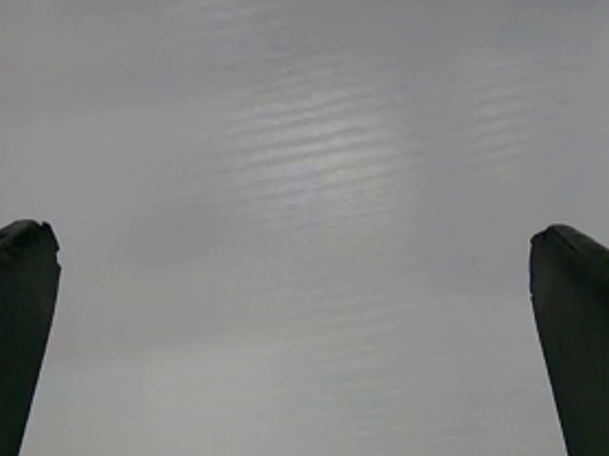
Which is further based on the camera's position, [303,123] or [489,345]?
[489,345]

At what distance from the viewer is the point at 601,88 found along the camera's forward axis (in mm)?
235

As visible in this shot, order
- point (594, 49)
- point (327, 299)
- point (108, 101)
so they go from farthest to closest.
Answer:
point (327, 299) > point (108, 101) > point (594, 49)

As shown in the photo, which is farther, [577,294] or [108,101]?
[108,101]

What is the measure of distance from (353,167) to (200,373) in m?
0.089

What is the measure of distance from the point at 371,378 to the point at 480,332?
3.9cm

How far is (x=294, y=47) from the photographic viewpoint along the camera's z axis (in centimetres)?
23.8

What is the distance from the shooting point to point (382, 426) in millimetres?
291

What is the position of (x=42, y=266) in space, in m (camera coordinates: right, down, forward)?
(-0.044, 0.006, 0.145)

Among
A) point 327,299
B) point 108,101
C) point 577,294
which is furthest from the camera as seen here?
point 327,299

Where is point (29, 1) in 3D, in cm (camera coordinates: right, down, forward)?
(-7.8, -6.4, 24.0)

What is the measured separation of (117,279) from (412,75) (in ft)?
0.373

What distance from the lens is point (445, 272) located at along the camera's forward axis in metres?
0.264

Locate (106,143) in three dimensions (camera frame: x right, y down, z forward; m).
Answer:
(-0.059, -0.025, 0.257)

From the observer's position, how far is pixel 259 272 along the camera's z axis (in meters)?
0.271

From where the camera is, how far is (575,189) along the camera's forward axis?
0.248 metres

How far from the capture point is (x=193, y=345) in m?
0.284

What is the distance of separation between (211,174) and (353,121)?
0.151 feet

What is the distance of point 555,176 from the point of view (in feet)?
0.811

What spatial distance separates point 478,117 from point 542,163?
2.3 centimetres

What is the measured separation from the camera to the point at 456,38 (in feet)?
0.763

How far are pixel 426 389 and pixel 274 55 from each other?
0.391 ft

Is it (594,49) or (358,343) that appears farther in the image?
(358,343)
